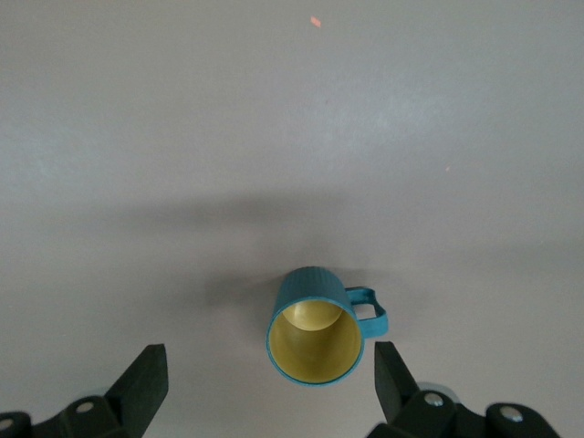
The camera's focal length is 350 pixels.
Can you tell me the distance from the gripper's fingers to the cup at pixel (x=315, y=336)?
222mm.
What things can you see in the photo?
There is a mug, two black gripper fingers, and a tiny orange-pink speck on a plain grey surface.
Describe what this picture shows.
A blue mug with a yellow inside sits on a plain grey surface, with the black fingers of a gripper reaching in from the bottom corners.
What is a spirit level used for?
It is used to check whether a surface is perfectly horizontal or vertical.
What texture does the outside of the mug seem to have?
Fine ridges
